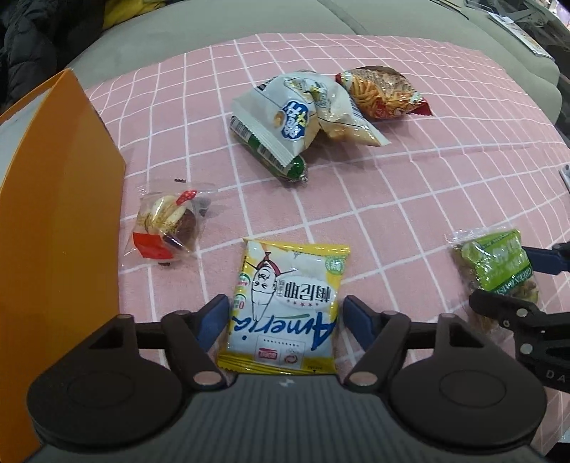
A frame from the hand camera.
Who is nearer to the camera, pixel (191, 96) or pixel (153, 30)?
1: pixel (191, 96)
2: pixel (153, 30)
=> 1
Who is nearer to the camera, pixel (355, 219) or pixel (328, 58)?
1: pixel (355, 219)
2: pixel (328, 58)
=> 1
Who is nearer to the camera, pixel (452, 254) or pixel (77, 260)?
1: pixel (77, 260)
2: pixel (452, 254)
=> 1
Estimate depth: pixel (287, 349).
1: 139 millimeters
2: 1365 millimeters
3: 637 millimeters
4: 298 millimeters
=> 1
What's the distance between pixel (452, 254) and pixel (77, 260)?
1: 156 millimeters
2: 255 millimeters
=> 2
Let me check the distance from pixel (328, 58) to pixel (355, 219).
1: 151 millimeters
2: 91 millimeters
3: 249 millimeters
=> 3
